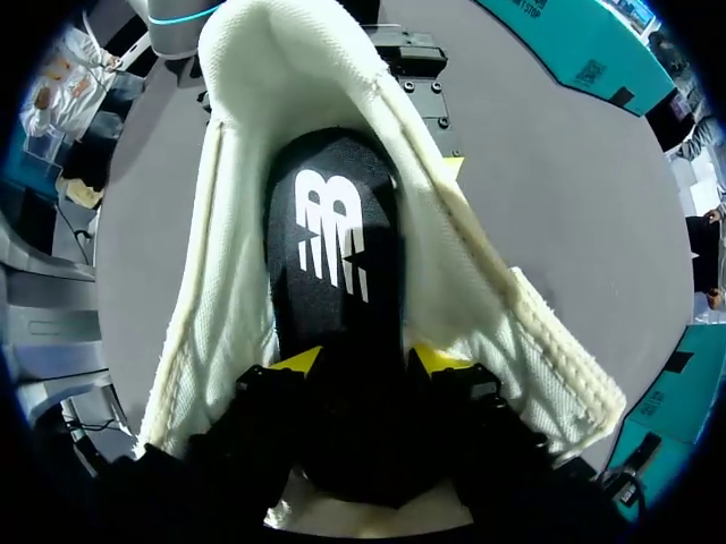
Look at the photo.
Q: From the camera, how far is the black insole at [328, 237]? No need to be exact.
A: about 4 in
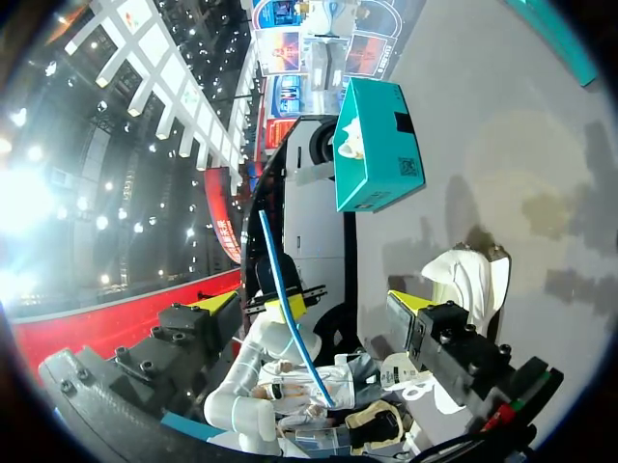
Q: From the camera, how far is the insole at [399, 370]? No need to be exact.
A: about 8 in
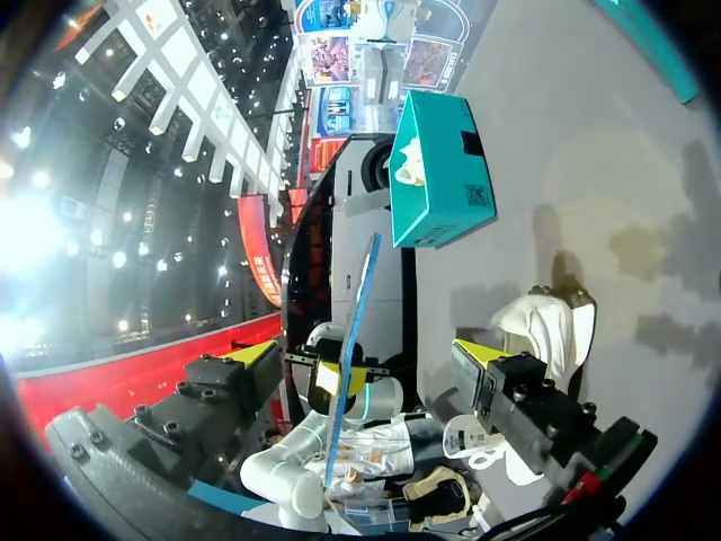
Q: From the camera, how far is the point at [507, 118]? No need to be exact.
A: about 12 in
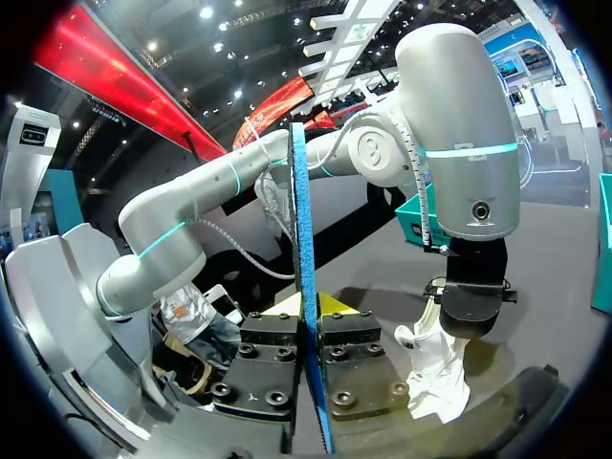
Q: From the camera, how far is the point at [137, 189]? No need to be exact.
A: about 182 in
